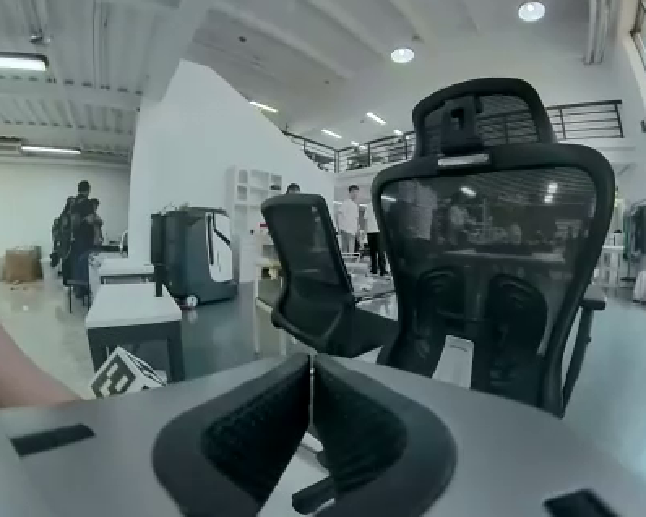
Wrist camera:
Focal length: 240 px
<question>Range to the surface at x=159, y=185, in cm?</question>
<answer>262.7 cm</answer>
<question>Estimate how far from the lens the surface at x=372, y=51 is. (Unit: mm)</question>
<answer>4761 mm</answer>
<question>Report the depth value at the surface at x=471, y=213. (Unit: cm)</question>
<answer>44.9 cm</answer>
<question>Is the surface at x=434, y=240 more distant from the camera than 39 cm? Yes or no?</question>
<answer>Yes</answer>
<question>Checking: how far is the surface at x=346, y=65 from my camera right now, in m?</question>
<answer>5.364 m</answer>
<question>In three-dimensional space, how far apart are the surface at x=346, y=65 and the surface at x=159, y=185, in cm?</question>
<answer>574.3 cm</answer>
